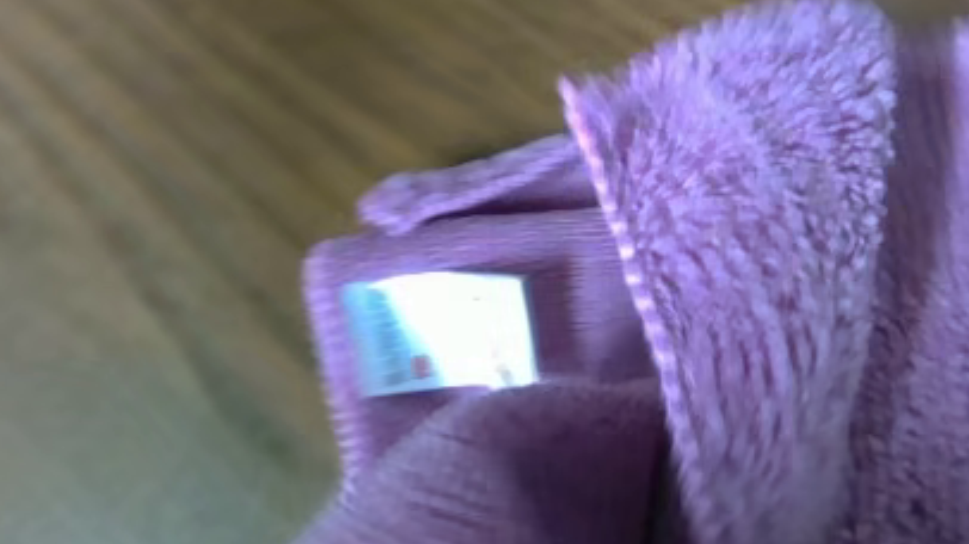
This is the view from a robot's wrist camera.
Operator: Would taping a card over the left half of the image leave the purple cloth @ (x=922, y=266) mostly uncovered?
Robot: Yes
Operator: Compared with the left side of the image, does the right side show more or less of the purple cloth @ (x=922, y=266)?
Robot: More
